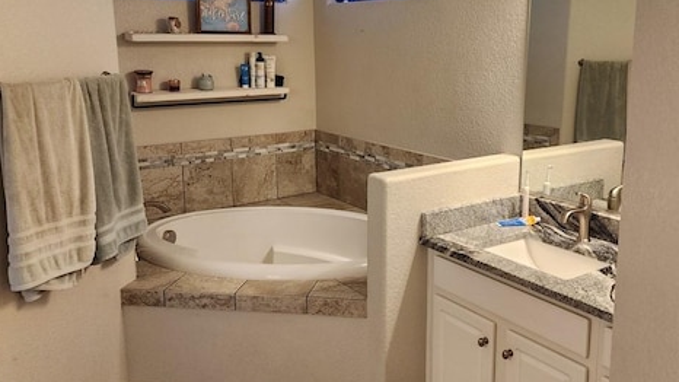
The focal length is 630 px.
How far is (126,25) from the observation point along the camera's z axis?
3317 millimetres

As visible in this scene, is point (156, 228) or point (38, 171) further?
point (156, 228)

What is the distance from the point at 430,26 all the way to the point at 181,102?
145 cm

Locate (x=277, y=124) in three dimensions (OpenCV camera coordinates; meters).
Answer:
(-0.38, -0.41, 3.87)

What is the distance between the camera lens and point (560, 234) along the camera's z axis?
7.66 feet

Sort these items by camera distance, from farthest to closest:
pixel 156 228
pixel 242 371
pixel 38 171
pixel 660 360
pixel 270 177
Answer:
1. pixel 270 177
2. pixel 156 228
3. pixel 242 371
4. pixel 38 171
5. pixel 660 360

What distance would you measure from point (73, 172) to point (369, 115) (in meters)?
1.72

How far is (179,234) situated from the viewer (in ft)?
11.3

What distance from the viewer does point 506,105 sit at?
261 cm

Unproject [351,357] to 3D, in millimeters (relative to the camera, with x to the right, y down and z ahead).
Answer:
(52, 665, 2530)

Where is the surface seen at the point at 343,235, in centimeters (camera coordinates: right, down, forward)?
(2, 25, 351)

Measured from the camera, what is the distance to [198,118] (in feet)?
11.9

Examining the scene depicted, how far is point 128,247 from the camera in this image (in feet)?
8.41

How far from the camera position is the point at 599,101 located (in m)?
2.22

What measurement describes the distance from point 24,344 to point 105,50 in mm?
1095

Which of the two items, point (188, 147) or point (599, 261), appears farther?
point (188, 147)

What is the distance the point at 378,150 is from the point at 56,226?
5.79 feet

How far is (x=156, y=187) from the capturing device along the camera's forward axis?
354 centimetres

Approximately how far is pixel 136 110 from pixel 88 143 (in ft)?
4.03

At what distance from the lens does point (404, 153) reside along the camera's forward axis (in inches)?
128

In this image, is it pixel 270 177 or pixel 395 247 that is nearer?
pixel 395 247

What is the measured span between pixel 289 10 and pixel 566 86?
1.95m

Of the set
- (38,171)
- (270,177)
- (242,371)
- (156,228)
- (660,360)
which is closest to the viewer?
(660,360)
